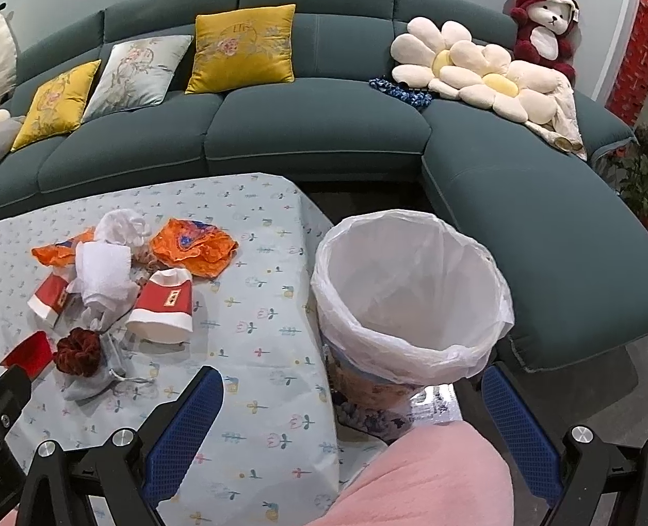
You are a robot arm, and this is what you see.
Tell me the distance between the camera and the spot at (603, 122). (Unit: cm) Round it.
89
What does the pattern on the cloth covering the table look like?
It has small, colourful printed motifs scattered over a pale background.
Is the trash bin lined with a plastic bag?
Yes, a plastic bag is folded over the rim of the bin.
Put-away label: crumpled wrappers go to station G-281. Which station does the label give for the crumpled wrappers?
Station G-281
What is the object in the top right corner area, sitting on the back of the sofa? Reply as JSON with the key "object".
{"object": "stuffed toy"}
